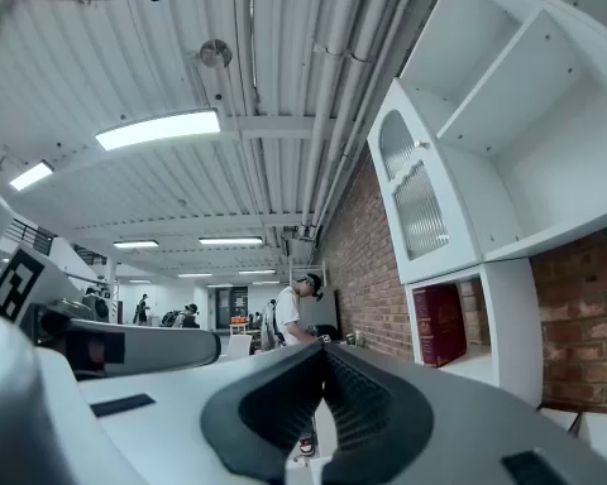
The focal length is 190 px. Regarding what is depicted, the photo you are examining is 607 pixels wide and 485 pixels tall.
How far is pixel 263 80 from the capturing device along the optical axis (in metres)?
1.339

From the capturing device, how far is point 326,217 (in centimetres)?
311.8

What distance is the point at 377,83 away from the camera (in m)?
1.024

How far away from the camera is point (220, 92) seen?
4.476 feet

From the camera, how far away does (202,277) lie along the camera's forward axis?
14.156 ft

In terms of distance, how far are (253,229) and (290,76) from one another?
2.754 metres

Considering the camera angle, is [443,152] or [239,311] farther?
[239,311]

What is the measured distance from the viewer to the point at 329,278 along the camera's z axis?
3133 mm

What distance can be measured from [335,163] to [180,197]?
2482mm

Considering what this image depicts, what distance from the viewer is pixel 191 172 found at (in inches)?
91.28

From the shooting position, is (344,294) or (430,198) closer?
(430,198)

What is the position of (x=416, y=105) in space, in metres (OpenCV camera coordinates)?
(0.317, -0.411, 0.437)

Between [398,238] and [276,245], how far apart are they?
3.542m

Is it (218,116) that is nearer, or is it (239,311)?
(218,116)

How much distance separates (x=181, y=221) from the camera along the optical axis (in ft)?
11.164

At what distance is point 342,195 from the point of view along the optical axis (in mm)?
2316

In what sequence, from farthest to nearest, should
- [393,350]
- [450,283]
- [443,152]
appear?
[393,350] > [450,283] > [443,152]

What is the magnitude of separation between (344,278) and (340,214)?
813mm

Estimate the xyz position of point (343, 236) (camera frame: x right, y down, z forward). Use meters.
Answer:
(0.482, -0.072, 2.286)

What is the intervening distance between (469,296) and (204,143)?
2.553 m

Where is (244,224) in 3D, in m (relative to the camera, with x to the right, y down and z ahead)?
(-1.068, -0.335, 3.453)

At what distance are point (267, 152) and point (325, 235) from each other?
1.713 meters

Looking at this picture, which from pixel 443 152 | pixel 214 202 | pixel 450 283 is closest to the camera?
pixel 443 152
